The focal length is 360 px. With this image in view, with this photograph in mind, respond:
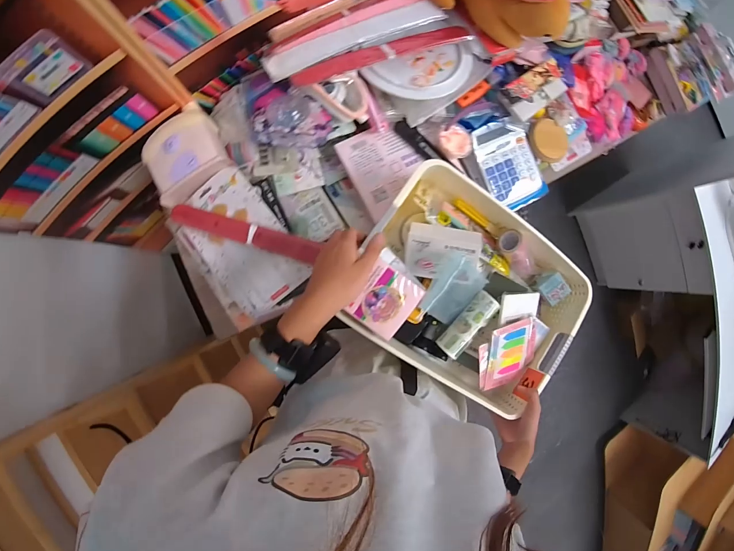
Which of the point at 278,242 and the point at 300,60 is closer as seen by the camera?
the point at 300,60

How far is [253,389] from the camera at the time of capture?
356 millimetres

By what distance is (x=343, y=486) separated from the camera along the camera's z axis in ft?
0.676

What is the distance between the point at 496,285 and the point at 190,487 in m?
0.477

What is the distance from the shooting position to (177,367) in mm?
660

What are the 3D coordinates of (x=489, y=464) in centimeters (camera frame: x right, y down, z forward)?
(12.1, 17.9, 28.8)

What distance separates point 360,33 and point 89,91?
408mm

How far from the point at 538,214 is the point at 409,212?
0.988 metres

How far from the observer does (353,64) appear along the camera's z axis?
1.527ft

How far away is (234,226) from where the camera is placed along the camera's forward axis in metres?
0.531

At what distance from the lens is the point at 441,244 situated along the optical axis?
0.476 meters

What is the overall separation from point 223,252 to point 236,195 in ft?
0.317

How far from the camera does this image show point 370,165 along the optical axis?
1.808 feet

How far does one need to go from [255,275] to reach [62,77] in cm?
42.2

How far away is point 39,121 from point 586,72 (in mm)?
1008

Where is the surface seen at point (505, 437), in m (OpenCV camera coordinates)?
(0.220, 0.250, 0.478)

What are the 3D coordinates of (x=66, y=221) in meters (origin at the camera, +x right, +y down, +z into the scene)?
(-0.662, -0.113, 0.570)

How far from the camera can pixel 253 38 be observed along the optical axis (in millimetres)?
439

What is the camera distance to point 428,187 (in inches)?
21.07
